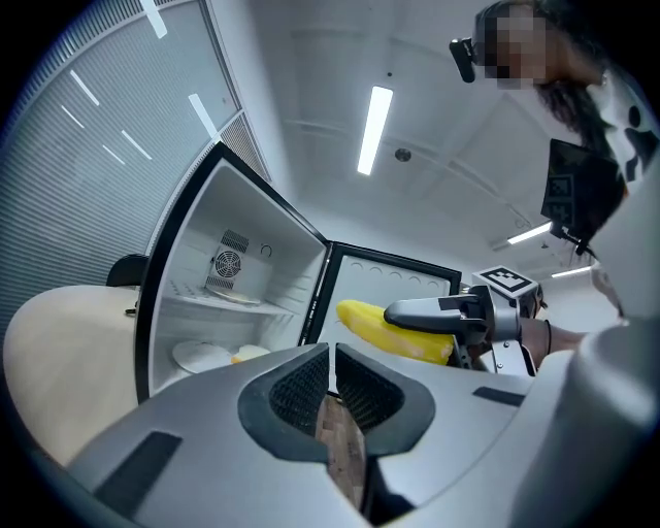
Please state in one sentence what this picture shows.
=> A gripper holds a yellow object resembling an ear of corn in front of an open refrigerator, as seen from a camera on another gripper.
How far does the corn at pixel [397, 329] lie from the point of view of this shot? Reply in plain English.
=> 0.151m.
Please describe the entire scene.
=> A wide-angle view past the dark jaws of a gripper shows an open refrigerator with a white interior, a shelf and some plate-like items inside. To the right, a second gripper holds a yellow item resembling corn, and a person with dark hair stands nearby. The room has a pale ceiling with bright strip lights, and a ribbed, translucent-looking panel is visible on the left.
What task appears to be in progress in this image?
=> Moving food into or out of a refrigerator
